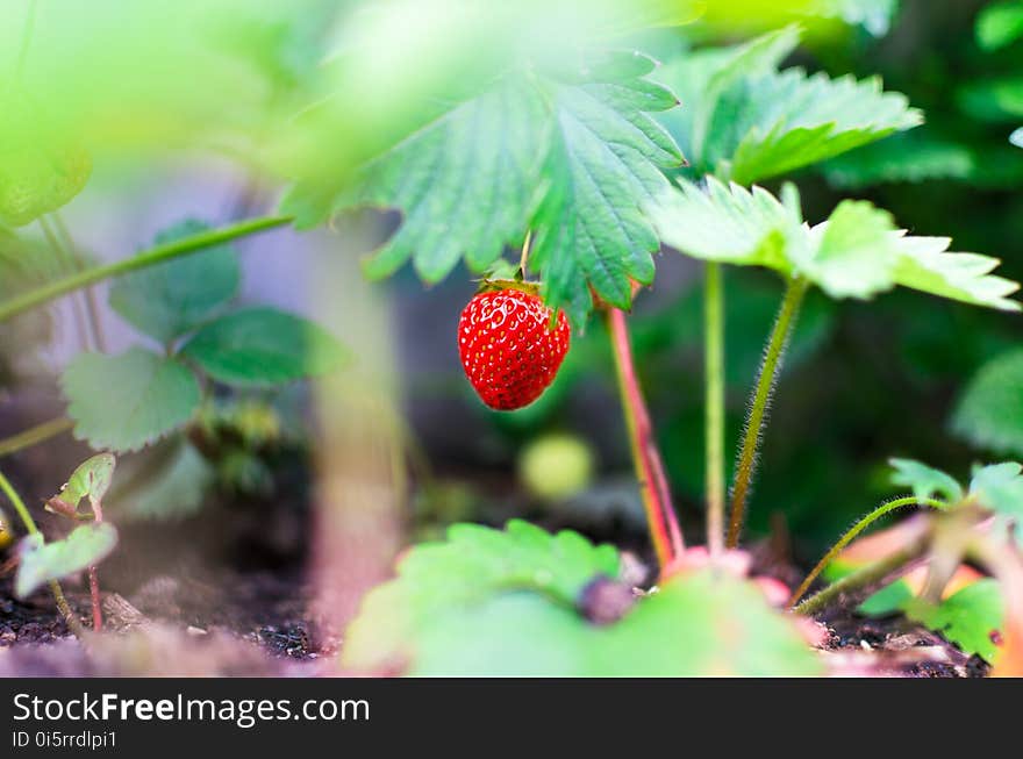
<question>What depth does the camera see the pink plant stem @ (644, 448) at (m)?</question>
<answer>I'd estimate 0.260 m.</answer>
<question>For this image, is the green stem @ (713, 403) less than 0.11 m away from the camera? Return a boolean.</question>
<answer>False</answer>
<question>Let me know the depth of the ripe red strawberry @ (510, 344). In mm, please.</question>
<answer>It's 232 mm away.</answer>
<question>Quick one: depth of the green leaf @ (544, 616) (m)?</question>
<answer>That's 0.190 m.</answer>
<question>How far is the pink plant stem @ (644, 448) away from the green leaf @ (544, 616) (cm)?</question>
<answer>They're about 7.6 cm apart.</answer>
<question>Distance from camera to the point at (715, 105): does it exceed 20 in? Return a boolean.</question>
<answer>False</answer>
